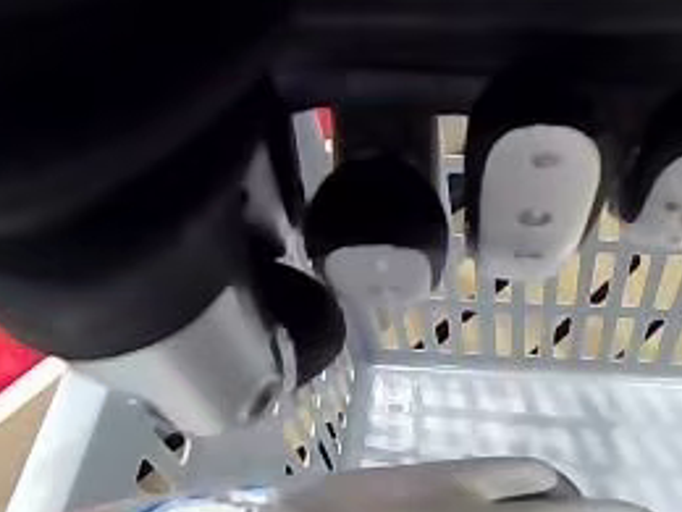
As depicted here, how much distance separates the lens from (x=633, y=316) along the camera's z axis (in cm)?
36.0

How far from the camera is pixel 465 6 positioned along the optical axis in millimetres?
79

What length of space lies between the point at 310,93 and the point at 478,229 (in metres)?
0.025

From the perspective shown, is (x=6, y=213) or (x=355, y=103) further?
(x=355, y=103)

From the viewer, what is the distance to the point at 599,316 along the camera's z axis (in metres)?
0.363

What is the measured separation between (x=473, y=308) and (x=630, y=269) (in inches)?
2.84

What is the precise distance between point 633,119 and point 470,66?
0.063 ft

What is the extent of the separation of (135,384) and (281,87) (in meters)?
0.036

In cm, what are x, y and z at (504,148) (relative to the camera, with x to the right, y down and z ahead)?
(1.7, -1.1, 8.2)

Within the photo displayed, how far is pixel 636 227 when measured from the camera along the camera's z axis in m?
0.093

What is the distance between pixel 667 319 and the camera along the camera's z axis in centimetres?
35.4

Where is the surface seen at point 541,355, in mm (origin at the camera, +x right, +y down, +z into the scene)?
(99, 49, 383)

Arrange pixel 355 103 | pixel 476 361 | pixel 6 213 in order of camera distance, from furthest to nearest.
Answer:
pixel 476 361 → pixel 355 103 → pixel 6 213

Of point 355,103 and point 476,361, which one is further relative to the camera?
point 476,361

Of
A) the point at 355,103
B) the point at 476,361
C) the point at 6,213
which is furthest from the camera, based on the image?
the point at 476,361

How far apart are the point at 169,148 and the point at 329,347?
0.180 feet

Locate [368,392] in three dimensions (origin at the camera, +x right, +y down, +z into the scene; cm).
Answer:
(1.4, 6.8, 39.0)

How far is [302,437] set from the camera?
0.314 m

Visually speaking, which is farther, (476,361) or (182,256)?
(476,361)

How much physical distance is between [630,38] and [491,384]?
1.065 feet

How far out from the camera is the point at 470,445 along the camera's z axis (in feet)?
1.225

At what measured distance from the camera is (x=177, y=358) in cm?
8.3

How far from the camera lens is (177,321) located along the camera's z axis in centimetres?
7.7
